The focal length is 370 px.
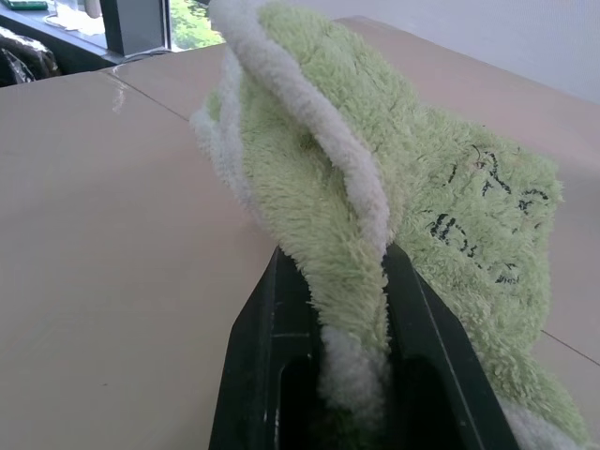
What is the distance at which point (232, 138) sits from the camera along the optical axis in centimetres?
7.8

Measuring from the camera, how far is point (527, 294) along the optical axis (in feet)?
0.332

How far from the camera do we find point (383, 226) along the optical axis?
6.9 centimetres

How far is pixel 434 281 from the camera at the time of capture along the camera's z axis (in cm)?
9.0

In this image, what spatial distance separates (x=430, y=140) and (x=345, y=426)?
0.261 ft

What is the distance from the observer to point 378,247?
2.64 inches

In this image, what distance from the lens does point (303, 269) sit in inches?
2.51

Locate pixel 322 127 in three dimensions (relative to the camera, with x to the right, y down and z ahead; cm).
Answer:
(0.4, -1.8, 6.9)

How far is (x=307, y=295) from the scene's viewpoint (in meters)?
0.062

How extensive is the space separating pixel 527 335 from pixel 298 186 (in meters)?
0.075

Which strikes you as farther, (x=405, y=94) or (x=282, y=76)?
(x=405, y=94)

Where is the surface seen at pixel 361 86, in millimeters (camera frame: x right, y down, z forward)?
(14, -32, 84)

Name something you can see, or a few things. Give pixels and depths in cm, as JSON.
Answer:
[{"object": "cloth", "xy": [393, 198], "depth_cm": 7.9}]

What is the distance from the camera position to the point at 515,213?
0.358ft

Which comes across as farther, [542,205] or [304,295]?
[542,205]

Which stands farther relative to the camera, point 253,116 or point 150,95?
point 150,95

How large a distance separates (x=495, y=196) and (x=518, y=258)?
0.063 ft
